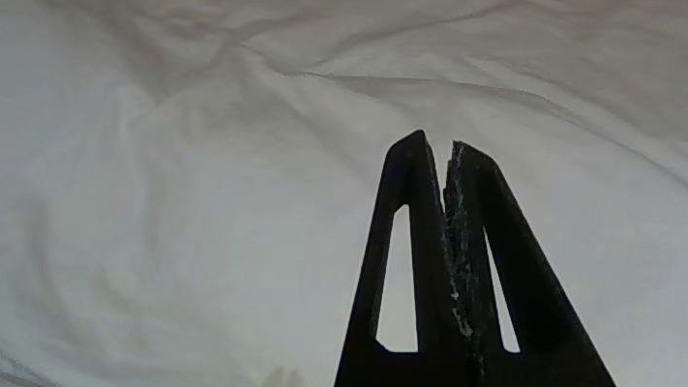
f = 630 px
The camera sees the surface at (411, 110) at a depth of 0.438 meters.
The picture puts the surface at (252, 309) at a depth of 0.410 meters.
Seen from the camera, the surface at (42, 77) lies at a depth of 0.432 meters.
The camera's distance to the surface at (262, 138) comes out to 0.427 meters.
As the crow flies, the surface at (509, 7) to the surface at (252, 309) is 0.349 meters.
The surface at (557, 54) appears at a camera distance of 0.493 meters.
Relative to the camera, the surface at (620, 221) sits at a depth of 0.398 meters.
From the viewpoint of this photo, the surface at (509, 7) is 0.551 meters away.
